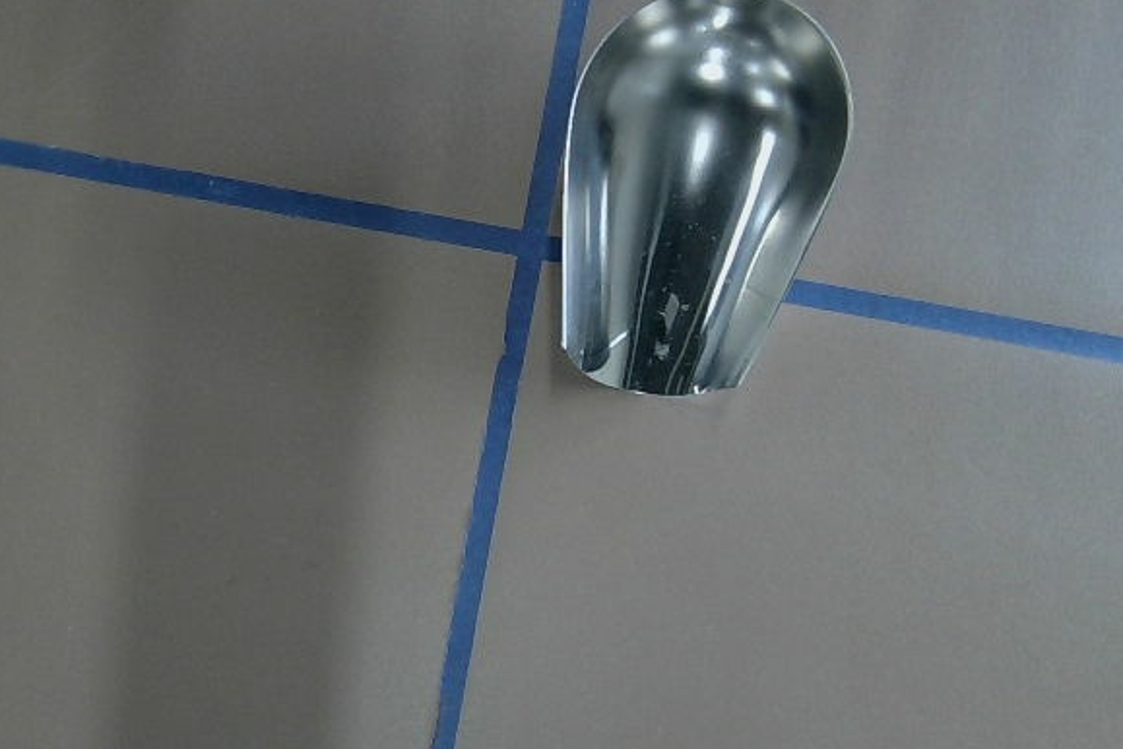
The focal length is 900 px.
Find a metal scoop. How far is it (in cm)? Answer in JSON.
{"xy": [710, 113], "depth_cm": 31.5}
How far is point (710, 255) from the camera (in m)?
0.32
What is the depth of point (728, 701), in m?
0.36
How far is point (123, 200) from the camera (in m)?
0.35
